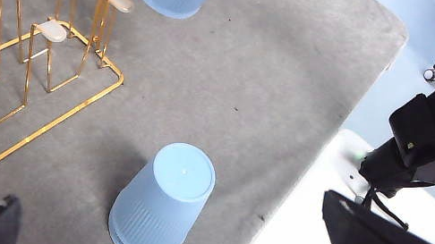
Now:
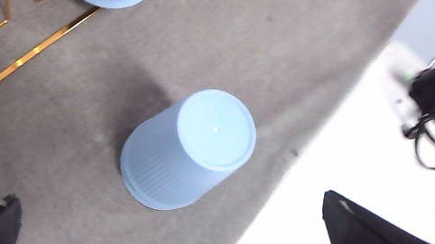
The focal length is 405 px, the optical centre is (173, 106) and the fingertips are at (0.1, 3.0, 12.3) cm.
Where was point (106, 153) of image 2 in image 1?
[97, 212]
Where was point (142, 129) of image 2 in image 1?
[126, 188]
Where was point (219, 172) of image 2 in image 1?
[190, 203]
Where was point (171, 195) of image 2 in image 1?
[151, 239]
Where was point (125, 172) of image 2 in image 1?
[113, 226]
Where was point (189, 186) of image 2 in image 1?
[166, 223]
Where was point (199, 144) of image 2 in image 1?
[171, 182]
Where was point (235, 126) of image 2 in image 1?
[198, 169]
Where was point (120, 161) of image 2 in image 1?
[108, 219]
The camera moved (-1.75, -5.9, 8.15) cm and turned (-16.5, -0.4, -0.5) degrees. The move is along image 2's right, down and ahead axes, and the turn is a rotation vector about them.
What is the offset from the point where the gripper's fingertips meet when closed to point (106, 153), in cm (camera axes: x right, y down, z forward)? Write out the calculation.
Same point in image 1: (97, 212)
Lens distortion: small
Without the rotation = (97, 212) rotated by (16.5, 0.4, 0.5) degrees = (102, 92)
Shift in y = 92 − 153 = -61 px
Pixels from centre = 92 − 106 = -14 px
Depth = (focal length × move down − pixels from centre × move ahead) ÷ shift = (405 × (-5.9) − (-14) × 8.15) ÷ (-61) = (-2389.5 − (-114.1)) ÷ (-61) = -2275.4 ÷ (-61) = 37.3 cm
Right of the camera = (x − centre x) × depth ÷ focal length = (106 − 173) × 37.3 ÷ 405 = -6.2 cm
Down from the camera = (y − centre y) × depth ÷ focal length = (153 − 106) × 37.3 ÷ 405 = 4.3 cm
From the fingertips = (right, down, depth) − fingertips = (-6.2, 4.3, 37.3) − (0.1, 3.0, 12.3) = (-6.3, 1.3, 25.0) cm
Between the fingers? no
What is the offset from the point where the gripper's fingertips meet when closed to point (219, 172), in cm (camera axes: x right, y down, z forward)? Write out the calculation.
Same point in image 1: (190, 203)
Lens distortion: small
Without the rotation = (190, 203) rotated by (16.5, 0.4, 0.5) degrees = (192, 85)
Shift in y = 85 − 172 = -87 px
Pixels from centre = 85 − 106 = -21 px
Depth = (focal length × move down − pixels from centre × move ahead) ÷ shift = (405 × (-5.9) − (-21) × 8.15) ÷ (-87) = (-2389.5 − (-171.15)) ÷ (-87) = -2218.35 ÷ (-87) = 25.5 cm
Right of the camera = (x − centre x) × depth ÷ focal length = (219 − 173) × 25.5 ÷ 405 = 2.9 cm
Down from the camera = (y − centre y) × depth ÷ focal length = (172 − 106) × 25.5 ÷ 405 = 4.2 cm
From the fingertips = (right, down, depth) − fingertips = (2.9, 4.2, 25.5) − (0.1, 3.0, 12.3) = (2.8, 1.2, 13.2) cm
Between the fingers? no
